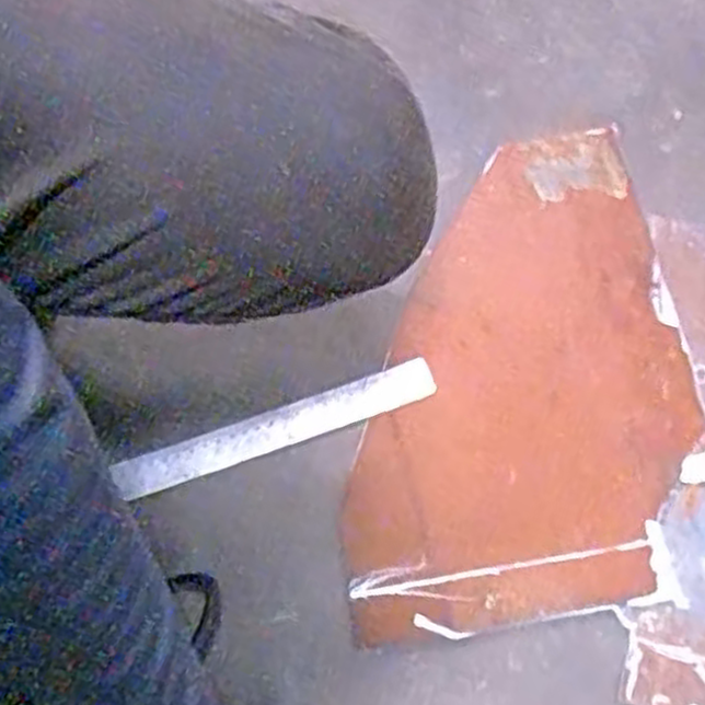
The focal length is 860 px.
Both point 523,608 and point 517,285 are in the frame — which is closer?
point 523,608

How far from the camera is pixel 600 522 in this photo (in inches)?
22.94

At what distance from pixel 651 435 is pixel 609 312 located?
0.094 metres

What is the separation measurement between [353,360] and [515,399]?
0.394 ft

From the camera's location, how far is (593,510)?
58.5cm

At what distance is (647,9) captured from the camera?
0.730 meters

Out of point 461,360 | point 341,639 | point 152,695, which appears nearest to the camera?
point 152,695

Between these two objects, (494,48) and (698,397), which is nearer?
(698,397)

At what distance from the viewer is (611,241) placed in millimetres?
647

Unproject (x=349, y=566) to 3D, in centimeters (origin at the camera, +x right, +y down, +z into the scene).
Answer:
(-0.2, 14.5, 58.5)

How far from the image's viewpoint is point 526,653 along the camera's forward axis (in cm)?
56.5

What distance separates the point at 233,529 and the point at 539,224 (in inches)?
12.63

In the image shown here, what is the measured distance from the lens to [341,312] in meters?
0.638

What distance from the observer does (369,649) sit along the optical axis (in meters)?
0.564

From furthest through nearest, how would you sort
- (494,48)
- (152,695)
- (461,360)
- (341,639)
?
(494,48) → (461,360) → (341,639) → (152,695)

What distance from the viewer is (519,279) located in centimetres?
64.6

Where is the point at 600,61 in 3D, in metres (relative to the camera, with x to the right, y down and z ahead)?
(0.207, -0.243, 0.717)

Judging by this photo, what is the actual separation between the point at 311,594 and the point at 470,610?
0.348ft

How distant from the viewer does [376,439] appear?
615 mm

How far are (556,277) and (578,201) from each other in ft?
0.220

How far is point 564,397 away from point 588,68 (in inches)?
11.54

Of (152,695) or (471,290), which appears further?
(471,290)

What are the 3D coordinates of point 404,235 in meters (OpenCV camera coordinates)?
(0.024, -0.054, 0.400)
